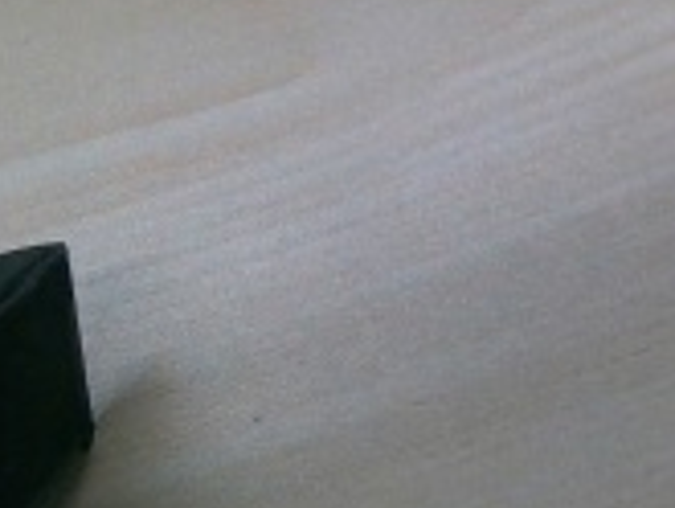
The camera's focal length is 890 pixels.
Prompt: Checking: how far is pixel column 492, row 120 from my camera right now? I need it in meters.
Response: From the lens, pixel column 492, row 120 is about 0.118m away.

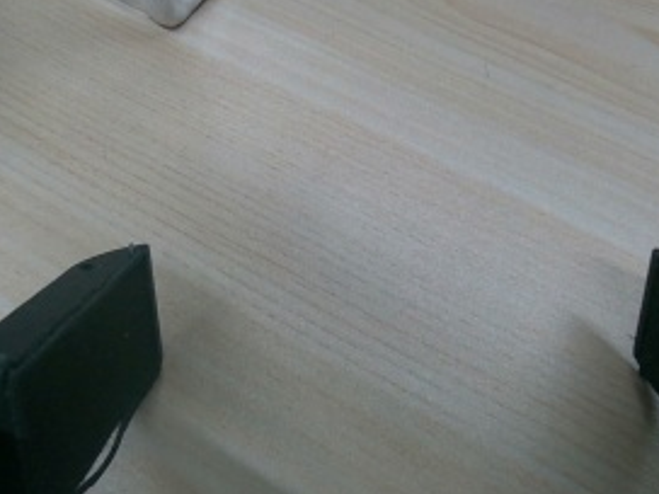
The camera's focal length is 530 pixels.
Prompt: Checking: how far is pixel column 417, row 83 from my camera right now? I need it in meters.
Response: From the lens, pixel column 417, row 83 is about 0.131m away.

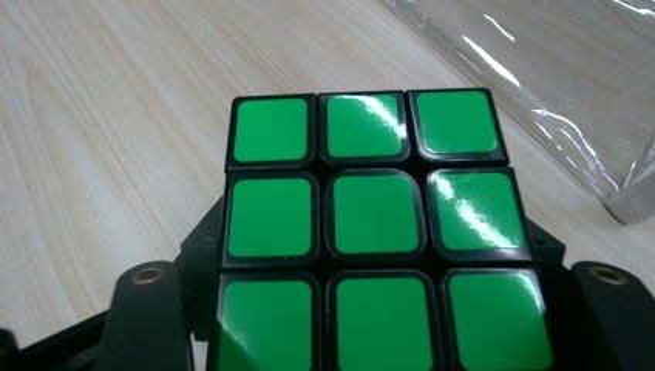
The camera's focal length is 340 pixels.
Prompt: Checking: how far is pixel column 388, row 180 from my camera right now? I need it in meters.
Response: From the lens, pixel column 388, row 180 is about 0.066m away.

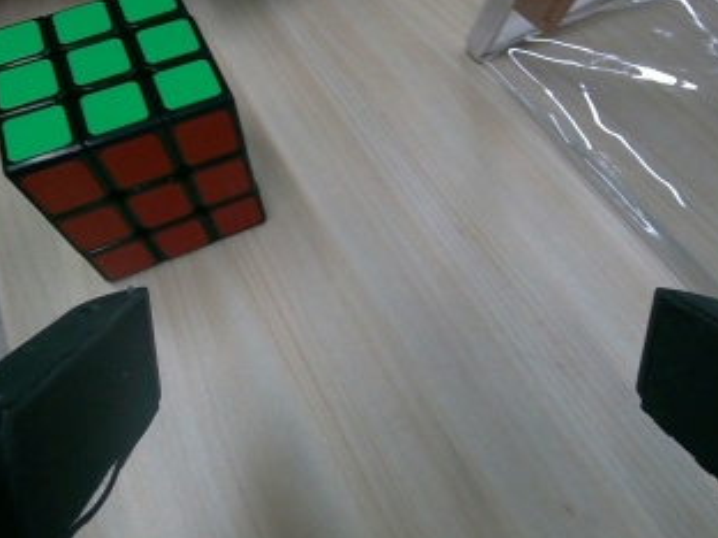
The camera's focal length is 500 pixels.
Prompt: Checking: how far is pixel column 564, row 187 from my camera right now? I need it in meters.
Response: From the lens, pixel column 564, row 187 is about 0.181m away.

